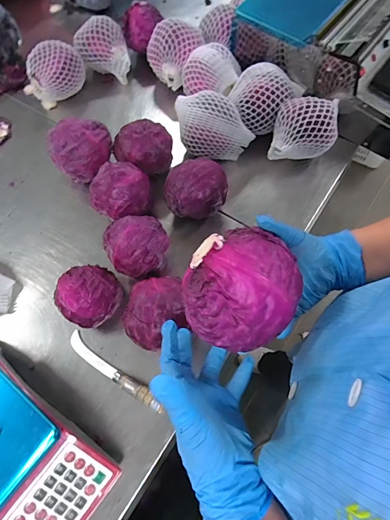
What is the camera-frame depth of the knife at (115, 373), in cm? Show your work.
Opposite edges: (70, 336), (162, 411)
Actual size parallel to the image plane ~ 19.5 cm
Apparent size = sqrt((162 - 70)**2 + (411 - 336)**2) = 119 px
Focal length ~ 340 px
Depth = focal length * actual size / apparent size = 340 * 19.5 / 119 = 55.7 cm
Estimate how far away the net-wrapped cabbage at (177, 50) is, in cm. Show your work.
Opposite edges: (190, 24), (160, 81)
Actual size parallel to the image plane ~ 14.8 cm
Apparent size = sqrt((190 - 160)**2 + (81 - 24)**2) = 64 px
Depth = focal length * actual size / apparent size = 340 * 14.8 / 64 = 78.6 cm
